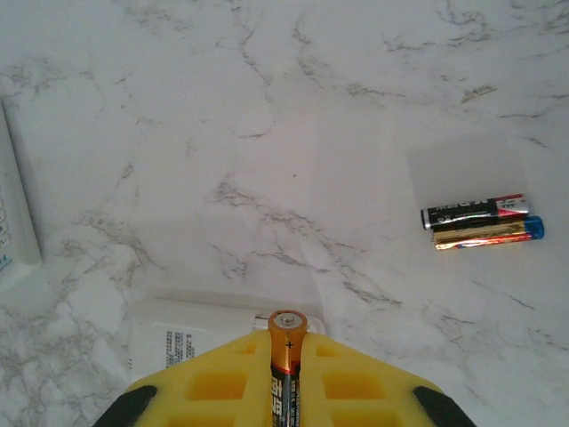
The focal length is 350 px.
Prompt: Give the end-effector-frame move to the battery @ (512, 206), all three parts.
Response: right: 9.5 cm, up: 1.4 cm and forward: 6.6 cm

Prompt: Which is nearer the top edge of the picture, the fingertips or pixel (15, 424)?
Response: the fingertips

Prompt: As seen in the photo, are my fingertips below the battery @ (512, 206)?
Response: yes

